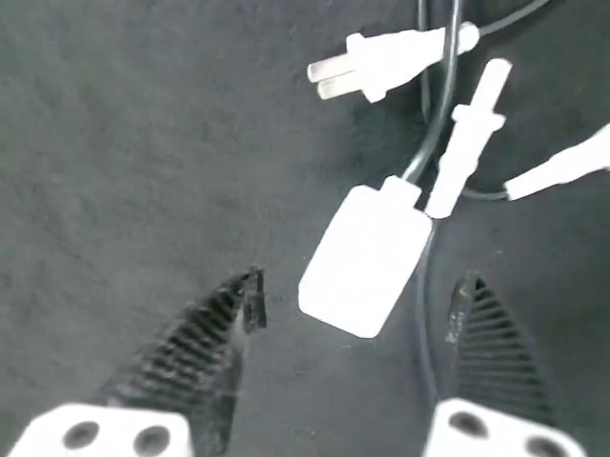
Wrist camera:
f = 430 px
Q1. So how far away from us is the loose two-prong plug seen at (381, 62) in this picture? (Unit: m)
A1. 0.133 metres

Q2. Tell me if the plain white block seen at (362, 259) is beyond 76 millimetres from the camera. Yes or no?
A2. yes

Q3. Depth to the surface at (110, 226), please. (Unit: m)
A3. 0.164 metres

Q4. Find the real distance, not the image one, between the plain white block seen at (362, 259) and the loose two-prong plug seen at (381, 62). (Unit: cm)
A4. 6.4 centimetres

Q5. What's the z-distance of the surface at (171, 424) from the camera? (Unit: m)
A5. 0.075 metres

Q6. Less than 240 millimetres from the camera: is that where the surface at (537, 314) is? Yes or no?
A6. yes

